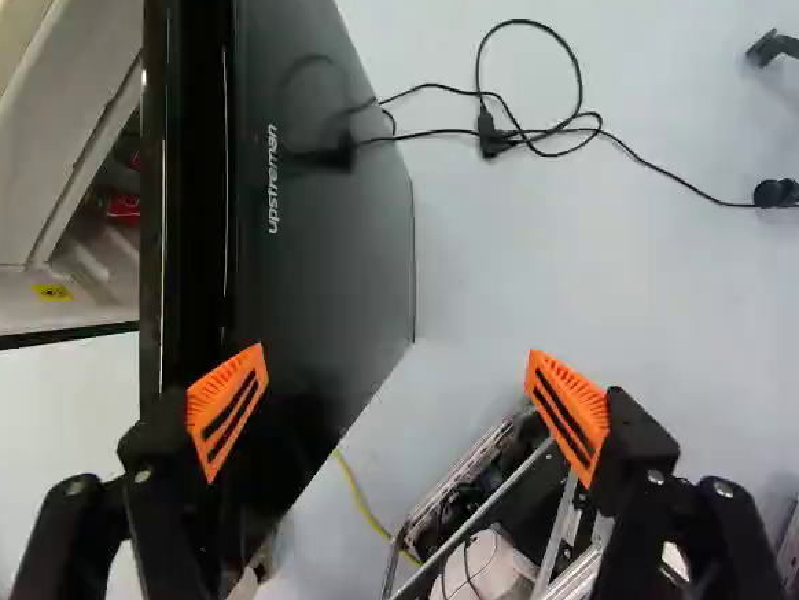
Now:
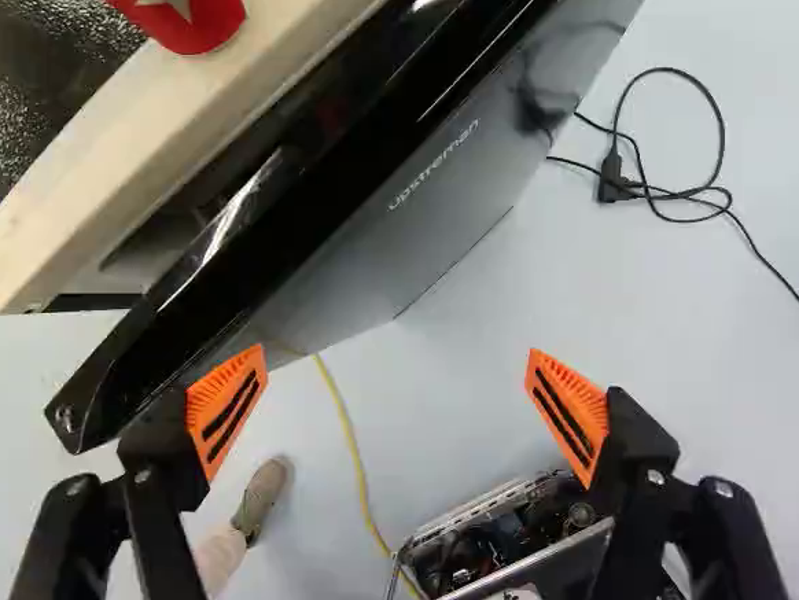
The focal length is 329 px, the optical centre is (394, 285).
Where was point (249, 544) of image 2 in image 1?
[261, 579]
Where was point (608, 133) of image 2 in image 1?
[475, 95]
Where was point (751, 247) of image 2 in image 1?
[634, 157]
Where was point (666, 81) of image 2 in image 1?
[512, 32]
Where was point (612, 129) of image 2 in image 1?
[477, 90]
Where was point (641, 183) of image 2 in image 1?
[516, 130]
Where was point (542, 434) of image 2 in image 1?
[501, 386]
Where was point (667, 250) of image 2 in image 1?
[559, 183]
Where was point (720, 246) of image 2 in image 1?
[606, 165]
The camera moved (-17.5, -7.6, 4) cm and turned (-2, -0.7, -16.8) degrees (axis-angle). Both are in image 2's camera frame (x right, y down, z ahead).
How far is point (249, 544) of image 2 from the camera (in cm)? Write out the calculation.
Same point in image 1: (261, 579)
Lens distortion: small
Corrected for the turn = (261, 579) rotated by (2, 0.7, 16.8) degrees = (194, 509)
Disparity in x = 194 - 249 = -55 px
Pixels from centre = 194 - 394 = -200 px
Depth = (focal length * move right - pixels from centre * move ahead) / disparity = (329 * (-17.5) - (-200) * 4) / (-55) = (-5757.5 - (-800)) / (-55) = -4957.5 / (-55) = 90.1 cm
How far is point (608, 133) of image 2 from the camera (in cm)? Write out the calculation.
Same point in image 1: (475, 95)
Lens distortion: small
Corrected for the turn = (475, 95) rotated by (2, 0.7, 16.8) degrees = (535, 112)
Disparity in x = 535 - 608 = -73 px
Pixels from centre = 535 - 394 = 141 px
Depth = (focal length * move right - pixels from centre * move ahead) / disparity = (329 * (-17.5) - 141 * 4) / (-73) = (-5757.5 - 564) / (-73) = -6321.5 / (-73) = 86.6 cm
